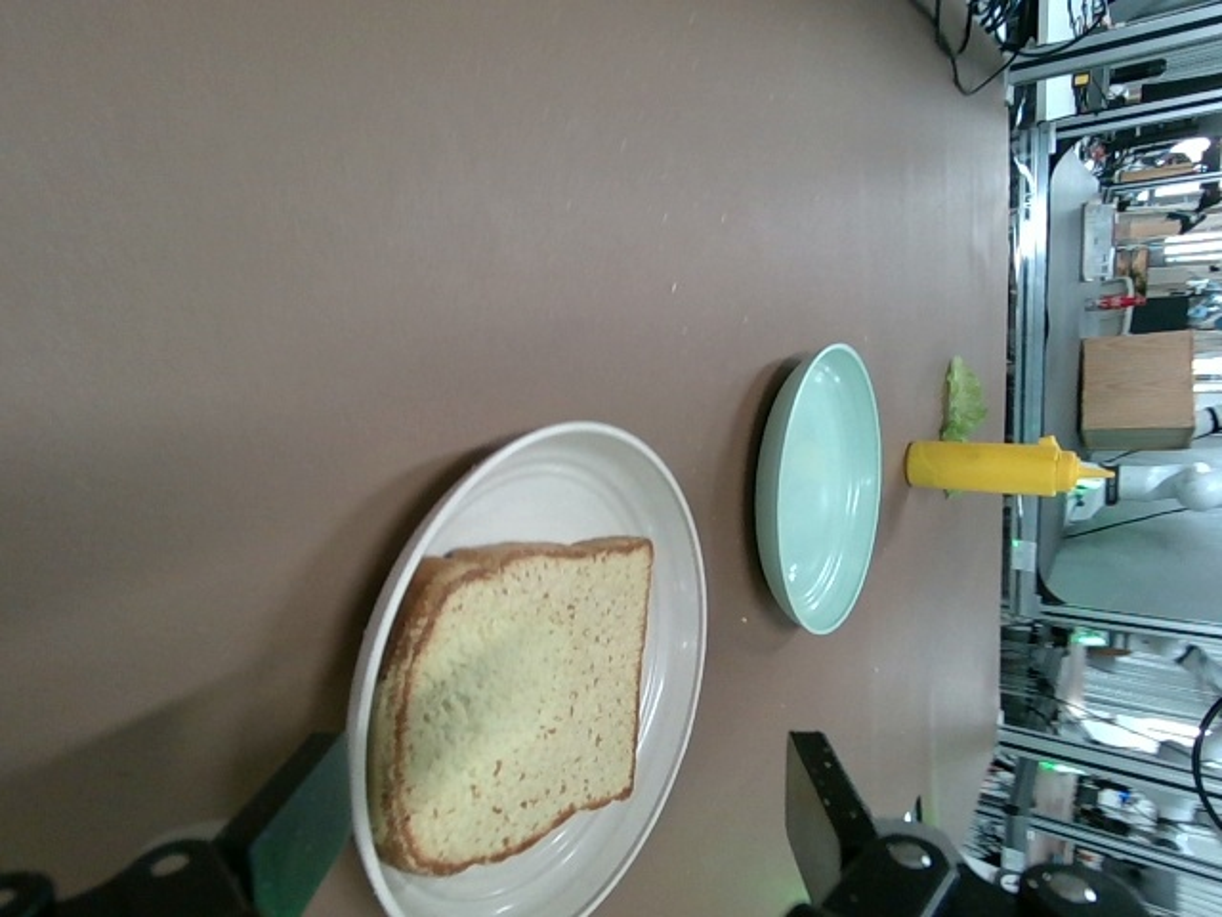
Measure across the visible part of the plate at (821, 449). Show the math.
Actual size ≈ 19.3 cm
Edges: (812, 631), (823, 350)
Apparent size = √((823 − 812)² + (631 − 350)²) = 281 px
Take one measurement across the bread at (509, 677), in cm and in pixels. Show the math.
Actual size ≈ 11.1 cm
Edges: (494, 860), (520, 544)
Apparent size = √((520 − 494)² + (860 − 544)²) = 317 px
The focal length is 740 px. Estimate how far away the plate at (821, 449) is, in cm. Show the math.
Distance from the camera = focal length × actual size ÷ apparent size = 740 × 19.3 ÷ 281 = 50.8 cm
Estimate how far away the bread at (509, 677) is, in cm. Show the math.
Distance from the camera = focal length × actual size ÷ apparent size = 740 × 11.1 ÷ 317 = 25.9 cm
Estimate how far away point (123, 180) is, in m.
0.18
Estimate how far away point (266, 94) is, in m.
0.20
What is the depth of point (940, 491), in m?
0.92
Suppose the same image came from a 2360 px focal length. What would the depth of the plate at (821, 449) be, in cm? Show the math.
Distance from the camera = focal length × actual size ÷ apparent size = 2360 × 19.3 ÷ 281 = 162.1 cm
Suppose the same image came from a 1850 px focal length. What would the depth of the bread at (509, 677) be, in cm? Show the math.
Distance from the camera = focal length × actual size ÷ apparent size = 1850 × 11.1 ÷ 317 = 64.8 cm
